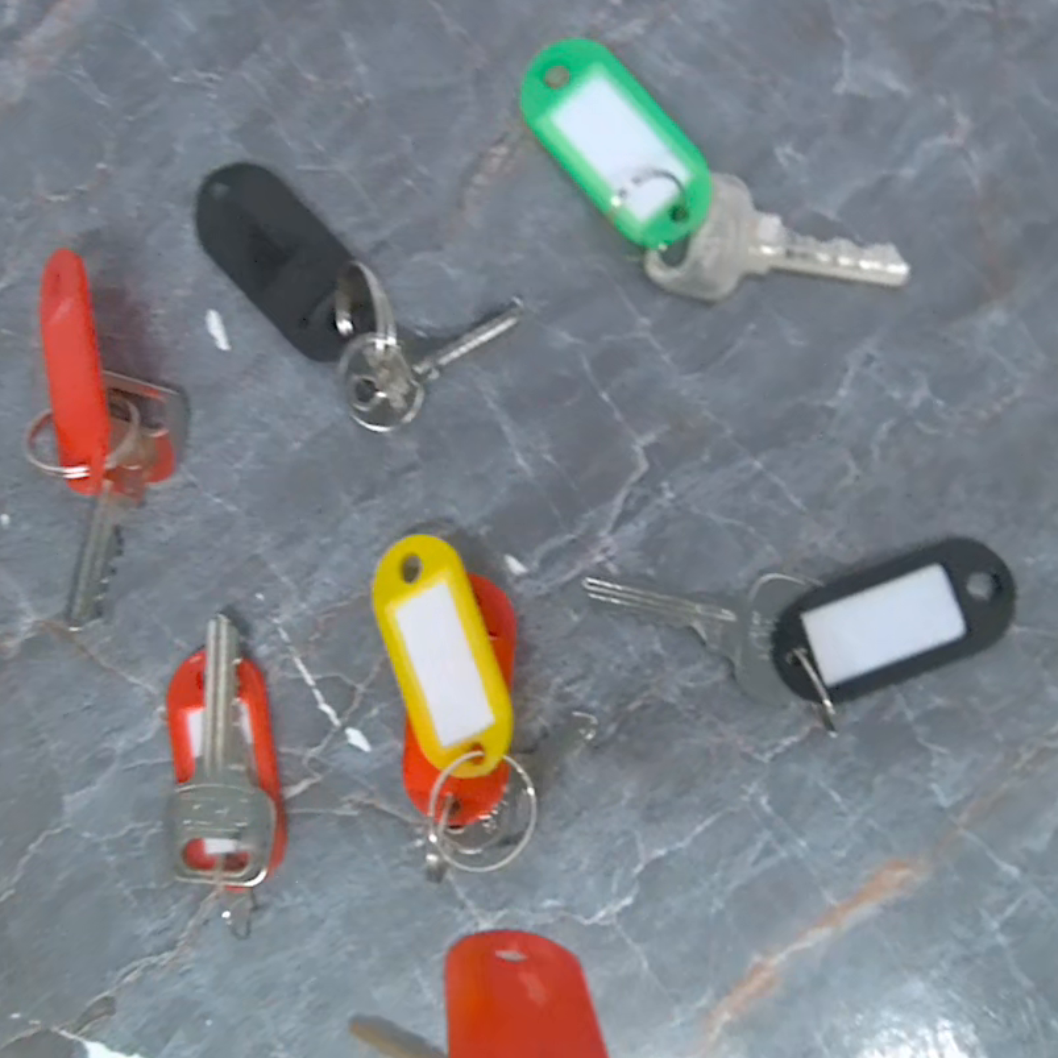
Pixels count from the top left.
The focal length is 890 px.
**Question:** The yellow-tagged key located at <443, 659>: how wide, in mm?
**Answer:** Close to 21 mm.

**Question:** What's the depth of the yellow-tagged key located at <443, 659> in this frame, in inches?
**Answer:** 7.1 in or so.

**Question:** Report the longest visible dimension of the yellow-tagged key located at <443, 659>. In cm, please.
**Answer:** 4.9 cm or so.

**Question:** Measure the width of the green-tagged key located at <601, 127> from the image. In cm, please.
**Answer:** Best guess: 2.2 cm.

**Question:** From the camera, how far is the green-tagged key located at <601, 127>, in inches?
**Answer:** Approximately 7.3 in.

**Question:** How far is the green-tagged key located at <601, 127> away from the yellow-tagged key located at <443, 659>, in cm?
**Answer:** Best guess: 10.8 cm.

